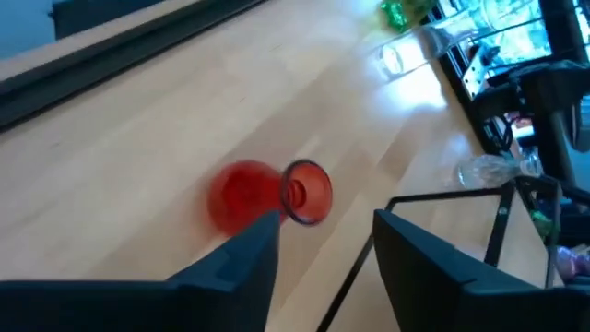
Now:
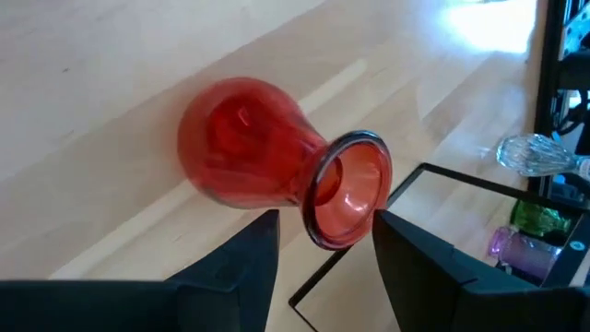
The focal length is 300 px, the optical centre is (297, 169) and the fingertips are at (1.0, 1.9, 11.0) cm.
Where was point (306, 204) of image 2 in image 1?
[285, 208]
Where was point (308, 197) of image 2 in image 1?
[283, 204]
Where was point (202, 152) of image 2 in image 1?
[225, 210]
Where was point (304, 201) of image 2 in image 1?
[283, 207]
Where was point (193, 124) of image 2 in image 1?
[215, 197]
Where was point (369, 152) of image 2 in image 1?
[311, 171]
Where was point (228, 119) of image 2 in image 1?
[236, 185]
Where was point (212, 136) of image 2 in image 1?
[227, 200]
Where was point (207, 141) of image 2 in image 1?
[225, 203]
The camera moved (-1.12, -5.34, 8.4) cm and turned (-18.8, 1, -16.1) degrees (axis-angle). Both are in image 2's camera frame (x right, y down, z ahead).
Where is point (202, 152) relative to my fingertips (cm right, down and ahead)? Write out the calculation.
In image 1: (225, 210)
Lens distortion: small
With the camera's turn undone = (225, 210) rotated by (18.8, -1, 16.1) degrees = (223, 89)
Disparity in y = 89 - 152 = -63 px
Pixels from centre = 89 - 169 = -80 px
Depth = (focal length · move down - pixels from centre · move ahead) / disparity = (300 · (-5.34) - (-80) · 8.4) / (-63) = (-1602 - (-672)) / (-63) = -930 / (-63) = 14.8 cm
Right of the camera = (x - centre x) · depth / focal length = (202 - 297) · 14.8 / 300 = -4.7 cm
Down from the camera = (y - centre y) · depth / focal length = (152 - 169) · 14.8 / 300 = -0.8 cm
Offset = (right, down, depth) - fingertips = (-4.7, -0.8, 14.8) - (1.0, 1.9, 11.0) = (-5.7, -2.7, 3.8) cm
Between the fingers? no
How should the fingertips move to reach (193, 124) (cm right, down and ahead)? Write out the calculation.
In image 1: (215, 197)
Lens distortion: small
With the camera's turn undone = (215, 197) rotated by (18.8, -1, 16.1) degrees = (216, 72)
Disparity in y = 72 - 124 = -52 px
Pixels from centre = 72 - 169 = -97 px
Depth = (focal length · move down - pixels from centre · move ahead) / disparity = (300 · (-5.34) - (-97) · 8.4) / (-52) = (-1602 - (-814.8)) / (-52) = -787.2 / (-52) = 15.1 cm
Right of the camera = (x - centre x) · depth / focal length = (193 - 297) · 15.1 / 300 = -5.2 cm
Down from the camera = (y - centre y) · depth / focal length = (124 - 169) · 15.1 / 300 = -2.3 cm
Offset = (right, down, depth) - fingertips = (-5.2, -2.3, 15.1) - (1.0, 1.9, 11.0) = (-6.2, -4.2, 4.1) cm
Between the fingers? no
